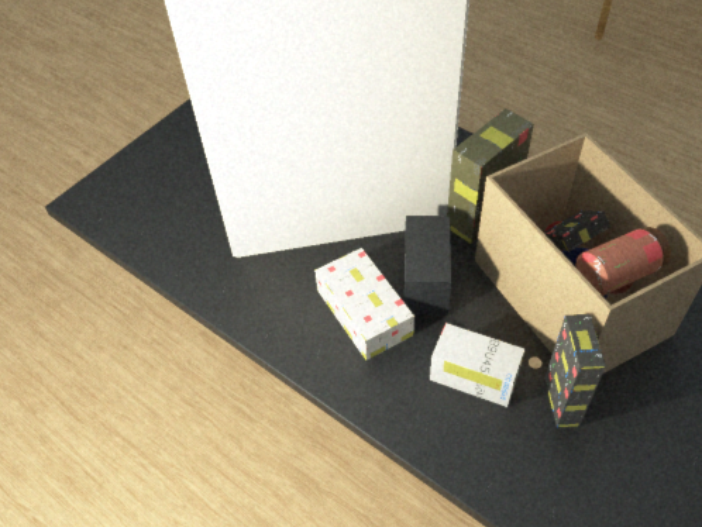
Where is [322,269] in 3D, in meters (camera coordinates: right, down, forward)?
(-0.050, 0.011, 1.316)

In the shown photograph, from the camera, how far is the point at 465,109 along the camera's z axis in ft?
8.35

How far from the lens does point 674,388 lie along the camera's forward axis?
1.22 m

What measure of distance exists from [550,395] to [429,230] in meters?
0.34

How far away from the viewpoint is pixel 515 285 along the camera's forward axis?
1.29 m

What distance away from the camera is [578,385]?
1.08 metres

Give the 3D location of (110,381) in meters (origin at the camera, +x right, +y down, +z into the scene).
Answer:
(-0.622, 0.305, 1.959)

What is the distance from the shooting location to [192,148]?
160.9cm

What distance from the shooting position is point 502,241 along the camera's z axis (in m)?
1.26

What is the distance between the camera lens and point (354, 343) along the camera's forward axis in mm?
1293

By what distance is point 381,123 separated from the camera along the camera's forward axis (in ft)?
4.01

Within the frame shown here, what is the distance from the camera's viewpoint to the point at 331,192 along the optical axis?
1328 millimetres

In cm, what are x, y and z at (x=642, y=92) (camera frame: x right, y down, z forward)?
(98.3, -57.8, 255.8)

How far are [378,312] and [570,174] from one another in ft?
1.38

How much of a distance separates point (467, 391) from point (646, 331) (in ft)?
0.97
